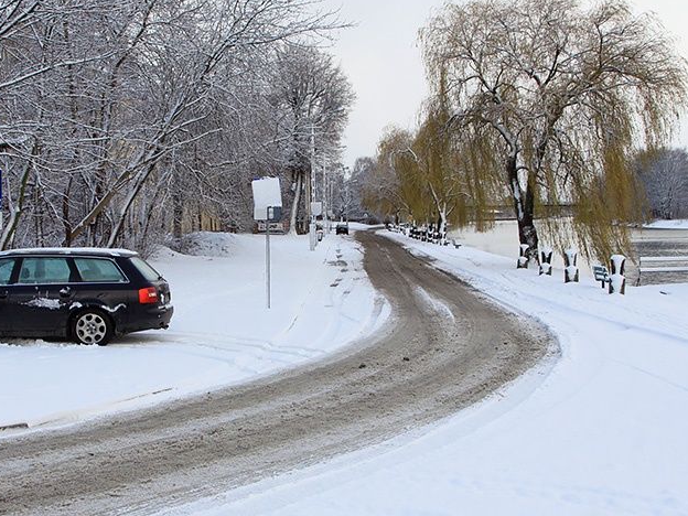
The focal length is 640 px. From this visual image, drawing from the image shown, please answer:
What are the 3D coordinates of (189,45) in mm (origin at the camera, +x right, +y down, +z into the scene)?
(-4468, -6116, 18115)

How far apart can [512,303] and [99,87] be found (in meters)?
11.6

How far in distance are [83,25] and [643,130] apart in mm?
18484

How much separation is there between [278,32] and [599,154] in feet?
40.4

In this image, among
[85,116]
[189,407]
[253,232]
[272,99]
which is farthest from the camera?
[253,232]

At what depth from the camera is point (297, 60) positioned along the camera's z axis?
2117cm

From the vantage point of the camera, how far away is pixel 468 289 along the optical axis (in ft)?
62.0

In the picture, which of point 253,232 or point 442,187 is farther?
point 253,232

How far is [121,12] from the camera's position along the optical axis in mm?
15914

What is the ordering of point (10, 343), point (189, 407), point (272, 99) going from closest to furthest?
point (189, 407) → point (10, 343) → point (272, 99)

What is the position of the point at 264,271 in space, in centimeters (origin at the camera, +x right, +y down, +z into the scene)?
(-304, 53, 2394)

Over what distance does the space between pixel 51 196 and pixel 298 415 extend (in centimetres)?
1602

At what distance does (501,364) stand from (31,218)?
1654 cm

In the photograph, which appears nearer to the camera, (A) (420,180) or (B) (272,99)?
(B) (272,99)

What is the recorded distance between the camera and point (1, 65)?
1591 centimetres

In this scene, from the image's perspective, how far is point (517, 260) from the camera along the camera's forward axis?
94.2 ft

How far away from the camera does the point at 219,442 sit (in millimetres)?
5659

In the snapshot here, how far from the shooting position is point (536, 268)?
25.7 meters

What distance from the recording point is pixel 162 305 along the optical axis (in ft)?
33.0

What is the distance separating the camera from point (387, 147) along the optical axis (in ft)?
217

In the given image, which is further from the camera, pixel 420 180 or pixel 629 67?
pixel 420 180

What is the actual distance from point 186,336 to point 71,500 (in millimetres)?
6347

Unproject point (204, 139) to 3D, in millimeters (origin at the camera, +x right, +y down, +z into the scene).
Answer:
(-4736, -4019, 21332)
